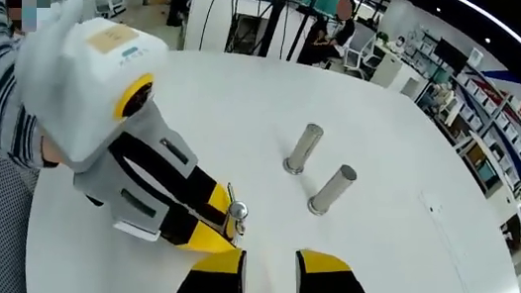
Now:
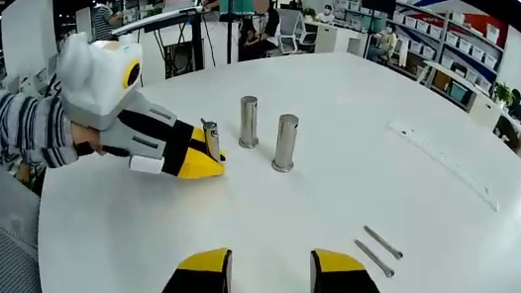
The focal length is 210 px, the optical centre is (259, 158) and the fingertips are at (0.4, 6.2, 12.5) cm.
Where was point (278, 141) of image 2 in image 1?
[327, 184]
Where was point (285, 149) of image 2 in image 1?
[329, 195]
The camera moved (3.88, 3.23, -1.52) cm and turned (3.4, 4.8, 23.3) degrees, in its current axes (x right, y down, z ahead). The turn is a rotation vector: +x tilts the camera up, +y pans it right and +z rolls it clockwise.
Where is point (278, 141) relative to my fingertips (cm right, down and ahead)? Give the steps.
Same point in image 1: (327, 184)
Lens distortion: too large to triangulate
Depth: about 22.5 cm
Right of the camera = (x - centre x) * depth / focal length = (278 - 259) * 22.5 / 210 = 2.0 cm
Down from the camera = (y - centre y) * depth / focal length = (141 - 158) * 22.5 / 210 = -1.8 cm
From the fingertips = (right, down, depth) - fingertips = (2.0, -1.8, 22.5) - (0.4, 6.2, 12.5) = (1.6, -8.0, 10.0) cm
If I closed now, would that point be between the fingertips? no
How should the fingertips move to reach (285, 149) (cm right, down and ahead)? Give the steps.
Same point in image 1: (329, 195)
Lens distortion: too large to triangulate
Depth: about 22.3 cm
Right of the camera = (x - centre x) * depth / focal length = (285 - 259) * 22.3 / 210 = 2.8 cm
Down from the camera = (y - centre y) * depth / focal length = (149 - 158) * 22.3 / 210 = -1.0 cm
From the fingertips = (right, down, depth) - fingertips = (2.8, -1.0, 22.3) - (0.4, 6.2, 12.5) = (2.4, -7.2, 9.8) cm
If I closed now, would that point be between the fingertips? no
